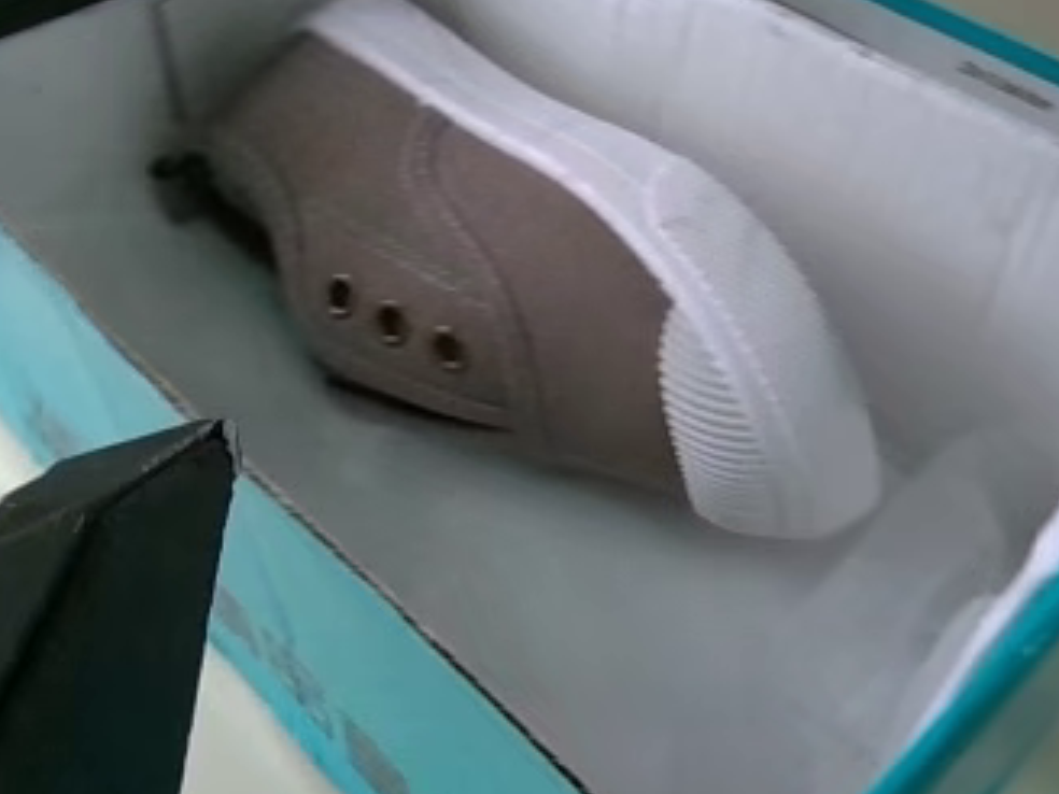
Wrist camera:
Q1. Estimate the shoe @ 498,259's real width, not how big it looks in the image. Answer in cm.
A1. 5.2 cm

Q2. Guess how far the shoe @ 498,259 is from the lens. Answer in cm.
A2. 19.7 cm

